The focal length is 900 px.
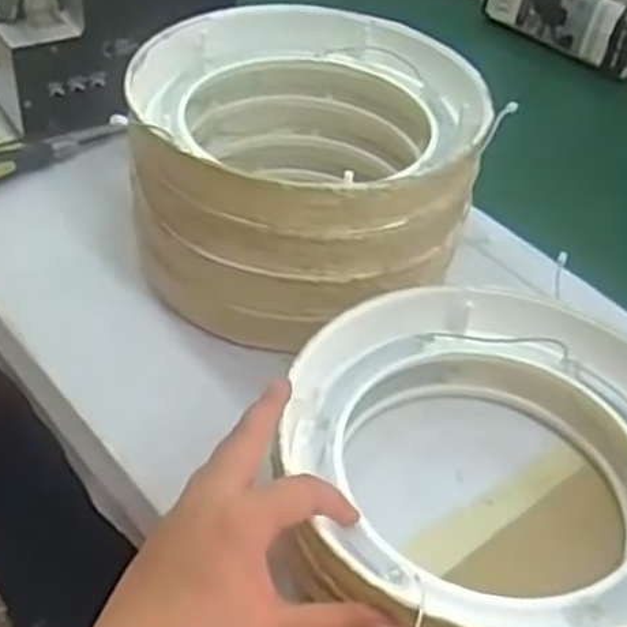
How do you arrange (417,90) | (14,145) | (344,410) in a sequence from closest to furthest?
(344,410) → (417,90) → (14,145)

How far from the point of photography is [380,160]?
0.618 m

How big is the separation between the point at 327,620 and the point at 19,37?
46.8cm

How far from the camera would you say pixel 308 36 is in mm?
599

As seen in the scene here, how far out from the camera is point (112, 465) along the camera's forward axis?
48.7 cm

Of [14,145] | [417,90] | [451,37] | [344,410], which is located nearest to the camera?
[344,410]

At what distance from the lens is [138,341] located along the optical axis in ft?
1.808

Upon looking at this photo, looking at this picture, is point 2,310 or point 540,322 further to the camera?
point 2,310

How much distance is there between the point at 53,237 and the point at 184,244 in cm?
14.4

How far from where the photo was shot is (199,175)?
0.482 metres

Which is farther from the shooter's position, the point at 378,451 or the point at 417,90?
the point at 417,90

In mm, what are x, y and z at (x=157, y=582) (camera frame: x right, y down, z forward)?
(-62, 106, 357)

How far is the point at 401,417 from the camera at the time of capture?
51.3 centimetres

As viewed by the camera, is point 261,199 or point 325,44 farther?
point 325,44

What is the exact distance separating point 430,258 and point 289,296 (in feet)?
0.292

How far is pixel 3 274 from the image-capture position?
57.9cm

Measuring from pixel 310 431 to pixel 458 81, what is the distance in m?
0.249

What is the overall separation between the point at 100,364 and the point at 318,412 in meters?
0.149

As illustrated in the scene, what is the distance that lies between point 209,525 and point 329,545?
0.174 feet

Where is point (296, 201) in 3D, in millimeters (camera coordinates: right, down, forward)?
(-9, -58, 463)

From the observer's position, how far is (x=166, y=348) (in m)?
0.549

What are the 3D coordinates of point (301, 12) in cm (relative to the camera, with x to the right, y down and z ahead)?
(-0.8, -19.8, 59.1)

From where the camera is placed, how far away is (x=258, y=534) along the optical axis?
36.2 cm
